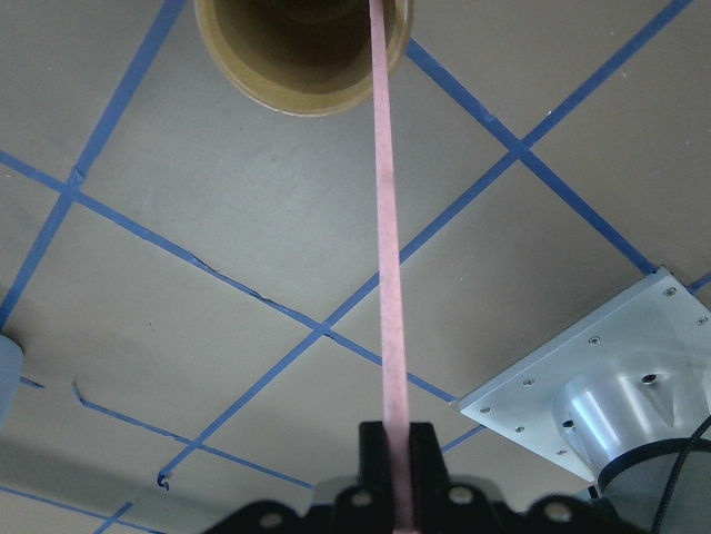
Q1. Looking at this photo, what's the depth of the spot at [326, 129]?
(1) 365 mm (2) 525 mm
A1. 1

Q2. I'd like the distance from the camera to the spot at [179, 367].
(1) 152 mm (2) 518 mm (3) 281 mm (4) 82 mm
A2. 2

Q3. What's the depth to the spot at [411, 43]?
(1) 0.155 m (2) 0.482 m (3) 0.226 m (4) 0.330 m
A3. 4

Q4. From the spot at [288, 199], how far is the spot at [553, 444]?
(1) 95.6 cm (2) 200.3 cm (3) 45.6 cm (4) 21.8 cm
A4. 3

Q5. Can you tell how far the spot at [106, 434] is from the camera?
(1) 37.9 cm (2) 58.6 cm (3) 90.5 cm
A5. 2

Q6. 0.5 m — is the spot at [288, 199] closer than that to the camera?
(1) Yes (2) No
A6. 1

